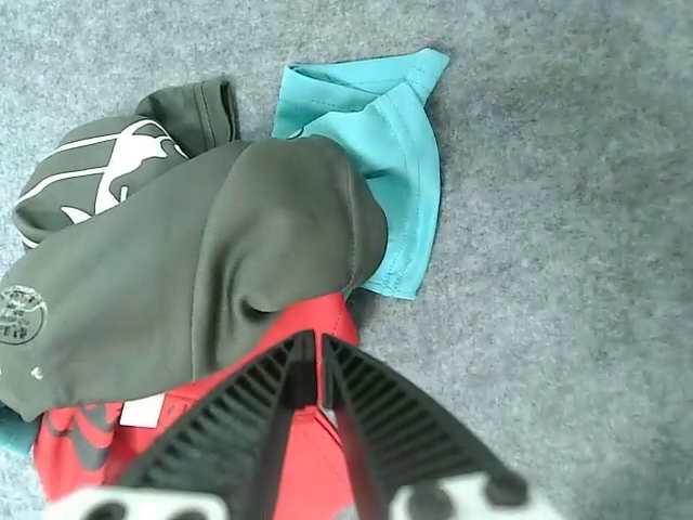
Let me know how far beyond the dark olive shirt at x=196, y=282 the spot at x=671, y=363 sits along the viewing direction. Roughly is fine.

Around 5 centimeters deeper.

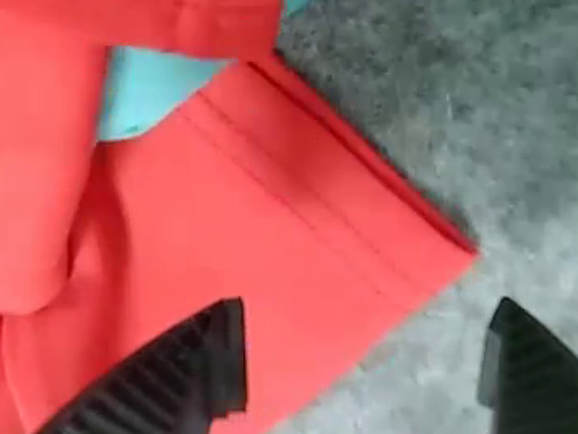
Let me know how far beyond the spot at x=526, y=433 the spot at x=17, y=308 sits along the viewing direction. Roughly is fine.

Around 5 centimeters deeper.

